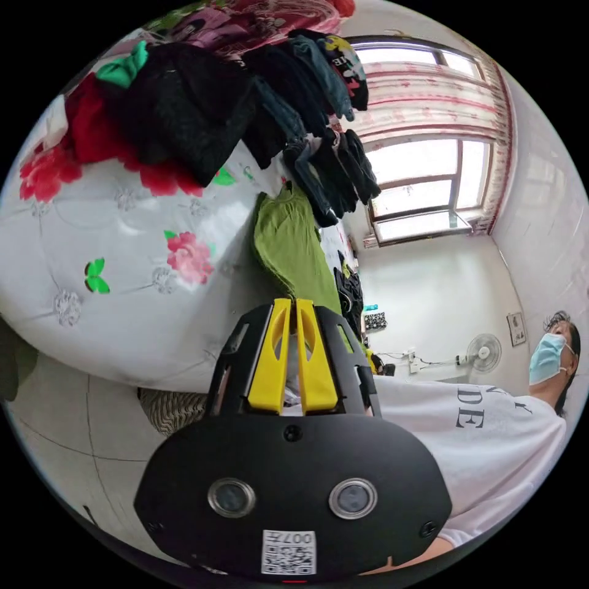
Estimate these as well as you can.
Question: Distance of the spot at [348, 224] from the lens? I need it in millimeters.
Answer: Approximately 2207 millimeters.

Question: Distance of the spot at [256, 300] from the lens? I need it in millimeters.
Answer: Approximately 333 millimeters.

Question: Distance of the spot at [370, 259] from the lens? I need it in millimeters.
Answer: Approximately 2568 millimeters.

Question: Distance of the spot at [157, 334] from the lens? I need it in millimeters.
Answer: Approximately 152 millimeters.

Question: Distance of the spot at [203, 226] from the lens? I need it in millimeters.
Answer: Approximately 239 millimeters.

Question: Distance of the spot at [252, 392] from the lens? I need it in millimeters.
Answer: Approximately 63 millimeters.

